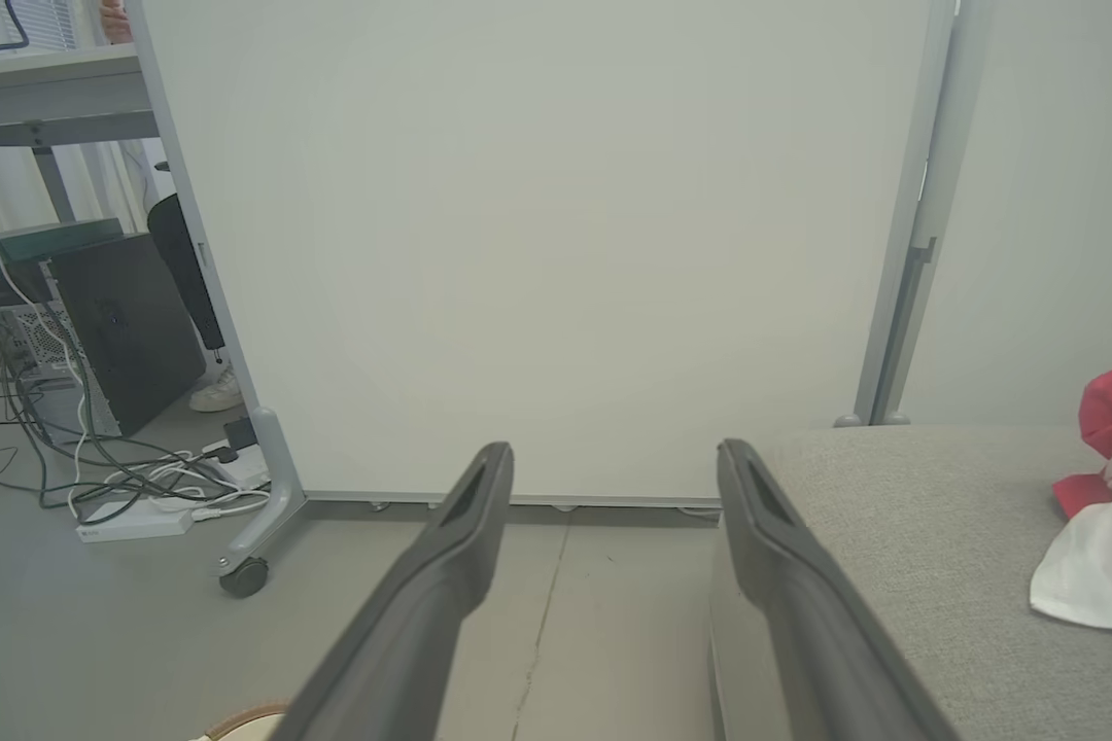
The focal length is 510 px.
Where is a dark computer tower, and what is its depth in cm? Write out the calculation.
Location: (102, 284)
Opposite edges: (57, 255), (137, 430)
Span in the image = √((137 − 57)² + (430 − 255)²) = 192 px
Physical span ≈ 46.7 cm
Depth = focal length × physical span ÷ span in the image = 510 × 46.7 ÷ 192 = 124.0 cm
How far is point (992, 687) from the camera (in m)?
0.24
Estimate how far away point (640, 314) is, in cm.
75.2
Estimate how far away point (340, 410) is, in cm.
84.4
